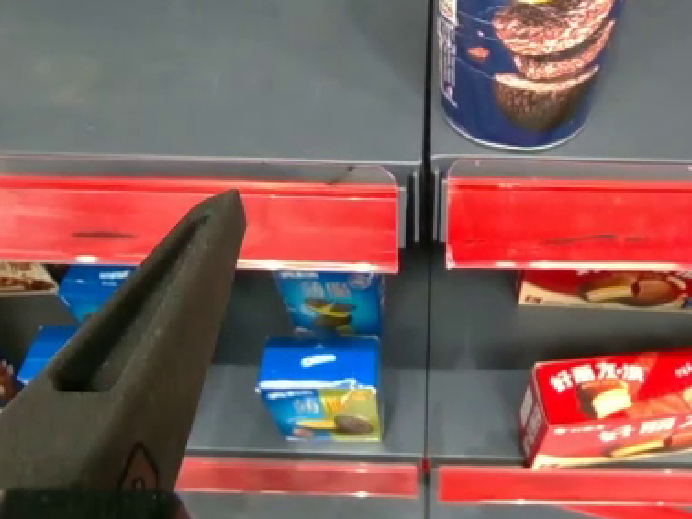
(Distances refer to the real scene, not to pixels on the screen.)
pixel column 610, row 213 / pixel column 393, row 241 distance: 9.5 centimetres
distance between pixel column 105, row 428 and pixel column 39, row 114: 25.5 centimetres
distance camera to pixel column 217, row 173: 26.5 centimetres
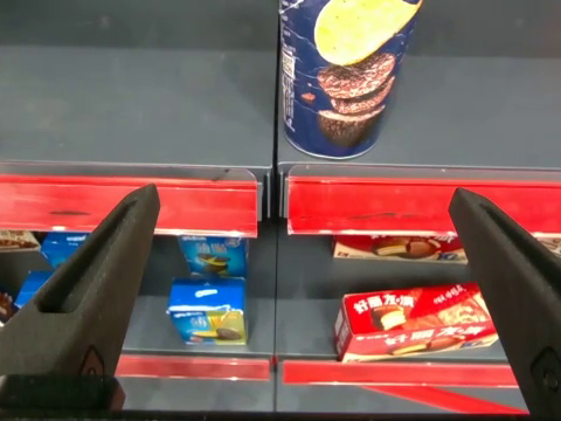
pixel column 524, row 165 / pixel column 2, row 92 distance: 39.0 centimetres
distance between pixel column 533, row 135 and pixel column 179, row 158: 25.0 centimetres
distance camera to pixel column 179, row 158: 25.7 centimetres
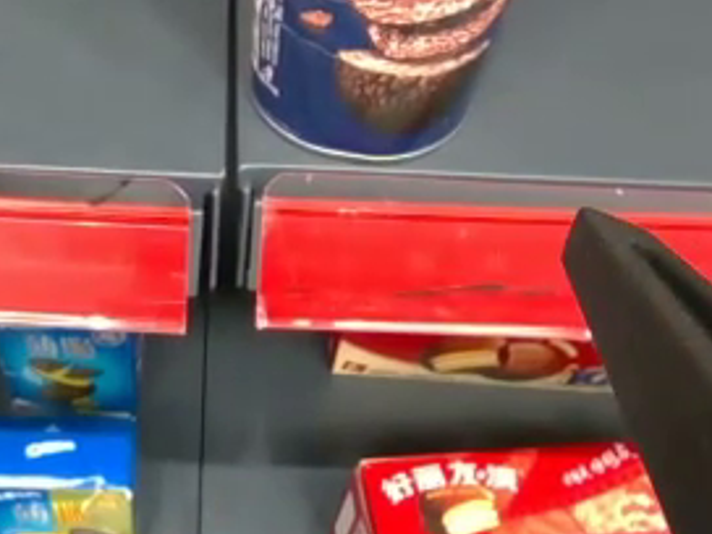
pixel column 155, row 134 / pixel column 700, row 448 distance: 18.9 centimetres
distance between pixel column 585, row 409 and pixel column 3, row 260: 57.0 centimetres
distance camera to pixel column 700, row 448: 10.4 centimetres
